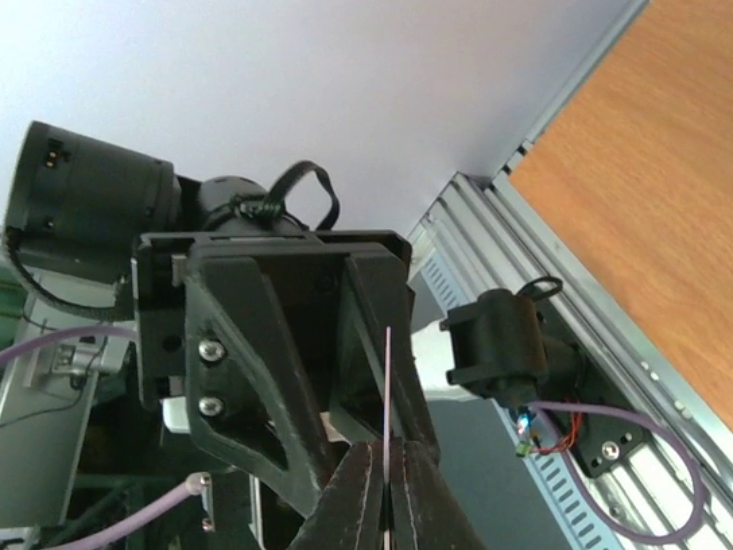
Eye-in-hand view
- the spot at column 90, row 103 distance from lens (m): 0.52
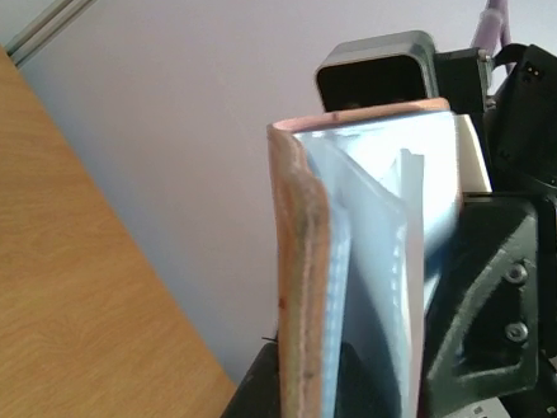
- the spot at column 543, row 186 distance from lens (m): 0.24
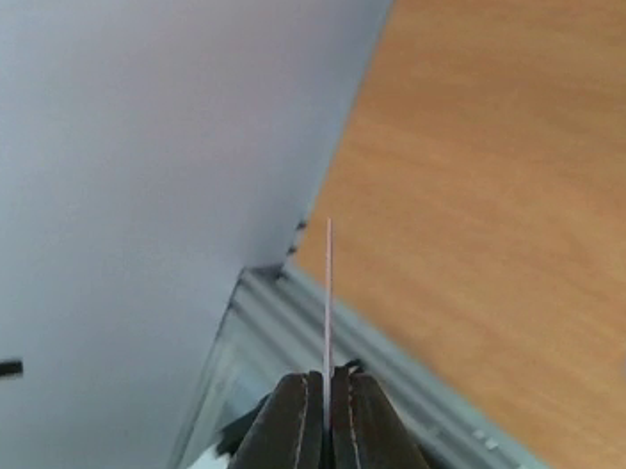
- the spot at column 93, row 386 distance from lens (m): 0.76
